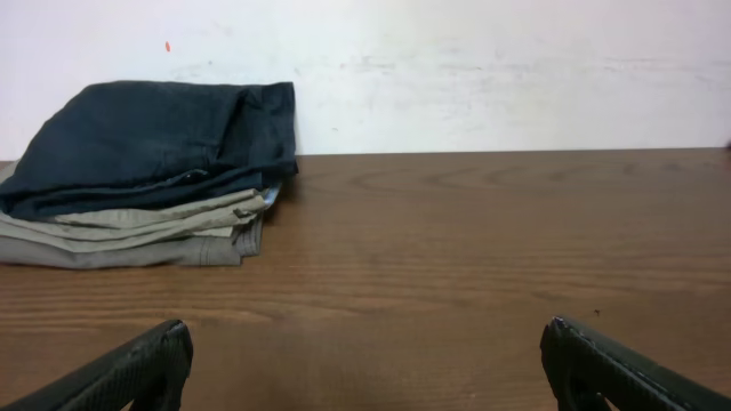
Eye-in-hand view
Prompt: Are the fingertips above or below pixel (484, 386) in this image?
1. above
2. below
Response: 1.

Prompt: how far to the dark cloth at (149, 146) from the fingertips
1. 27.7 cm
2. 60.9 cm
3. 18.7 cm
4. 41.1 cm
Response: 4.

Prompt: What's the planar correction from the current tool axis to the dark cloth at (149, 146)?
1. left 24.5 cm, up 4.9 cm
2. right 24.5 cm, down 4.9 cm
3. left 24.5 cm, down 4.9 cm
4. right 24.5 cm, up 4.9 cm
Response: 3.

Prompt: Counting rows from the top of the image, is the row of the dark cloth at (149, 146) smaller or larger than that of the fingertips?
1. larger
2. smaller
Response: 2.

